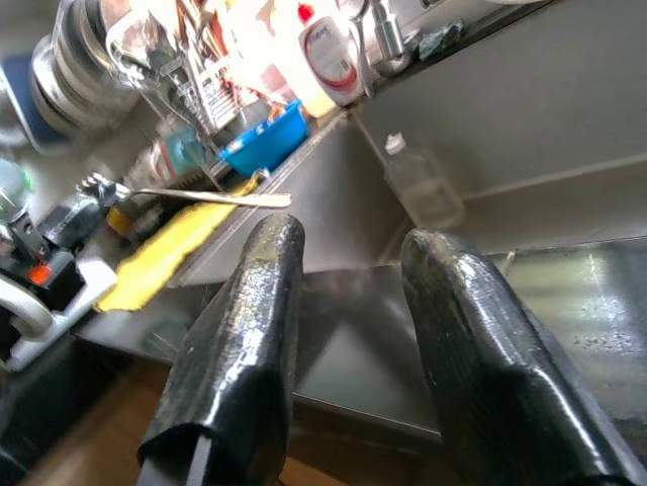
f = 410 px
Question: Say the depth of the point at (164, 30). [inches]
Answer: about 26.2 in

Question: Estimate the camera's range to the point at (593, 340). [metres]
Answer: about 0.102 m

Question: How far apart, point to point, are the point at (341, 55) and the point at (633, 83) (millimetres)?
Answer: about 367 mm

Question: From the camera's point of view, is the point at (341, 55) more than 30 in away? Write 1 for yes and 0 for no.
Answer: 0

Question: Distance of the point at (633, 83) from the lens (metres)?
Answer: about 0.433 m

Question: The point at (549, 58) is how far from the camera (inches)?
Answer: about 18.1 in

